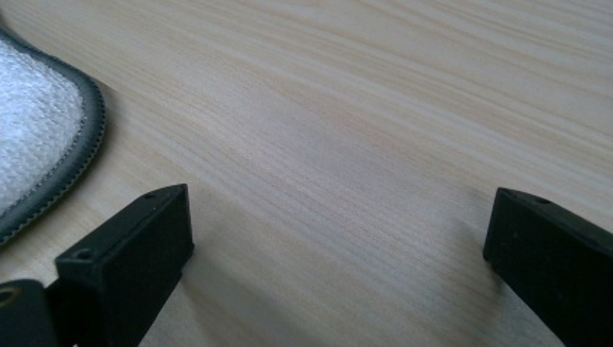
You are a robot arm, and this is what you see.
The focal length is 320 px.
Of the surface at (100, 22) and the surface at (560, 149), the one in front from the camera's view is the surface at (560, 149).
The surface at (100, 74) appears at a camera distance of 5 inches.
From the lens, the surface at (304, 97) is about 5 inches away.
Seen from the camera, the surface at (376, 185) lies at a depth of 4 inches.
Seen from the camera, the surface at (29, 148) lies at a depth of 4 inches.
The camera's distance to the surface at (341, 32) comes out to 6 inches.
